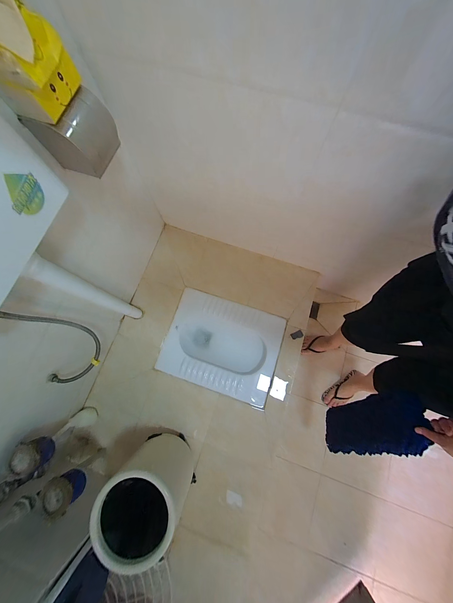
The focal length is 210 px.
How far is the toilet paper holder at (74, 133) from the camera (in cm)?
48.5
